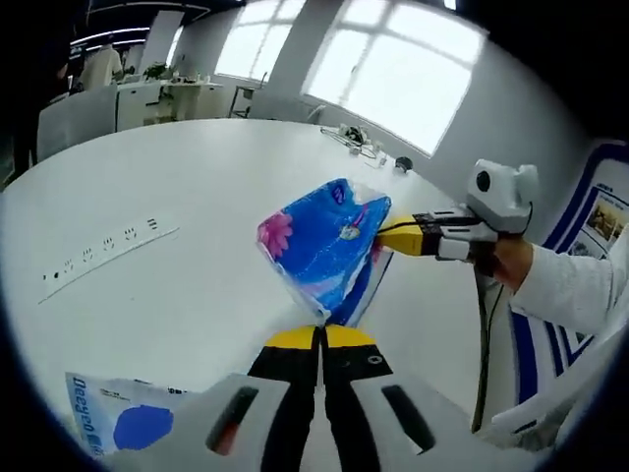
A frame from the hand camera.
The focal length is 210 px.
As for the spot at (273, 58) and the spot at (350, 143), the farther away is the spot at (273, 58).
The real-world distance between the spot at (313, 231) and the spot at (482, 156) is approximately 2.08 m.
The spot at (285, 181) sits 0.48 m from the camera.
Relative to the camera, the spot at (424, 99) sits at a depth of 1.55 m.
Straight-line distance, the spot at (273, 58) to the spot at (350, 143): 2.38 m.
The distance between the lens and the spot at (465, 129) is 1.40 m.
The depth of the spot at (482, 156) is 1.40 m.
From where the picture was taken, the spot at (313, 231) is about 0.16 m away.
